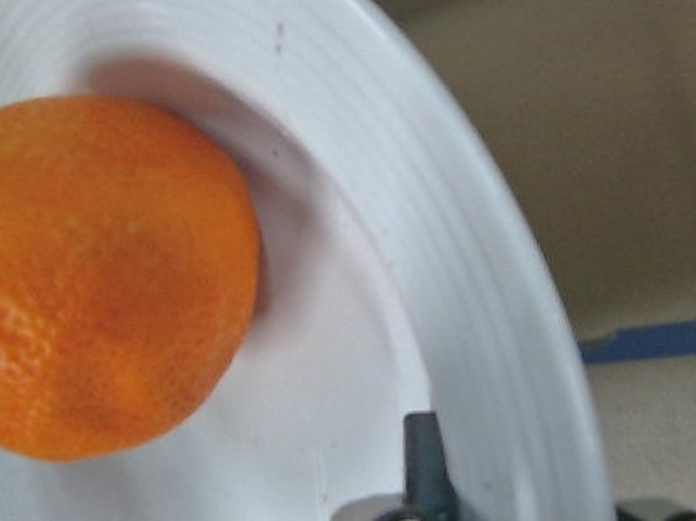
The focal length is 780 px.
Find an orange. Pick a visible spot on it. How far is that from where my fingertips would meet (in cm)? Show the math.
Where the fingertips would meet: pixel (458, 466), depth ≈ 16.0 cm
Orange: pixel (77, 240), depth ≈ 13.2 cm
Forward = object depth − fingertip depth = 13.2 − 16.0 = -2.8 cm
Right of the fingertips ≈ -6.7 cm
Down from the fingertips ≈ -4.9 cm
Distance = √(forward² + right² + down²) = √((-2.8)² + (-6.7)² + (-4.9)²) = 8.8 cm
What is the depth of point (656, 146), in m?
0.206
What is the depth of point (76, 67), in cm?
16.0
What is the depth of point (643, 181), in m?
0.210
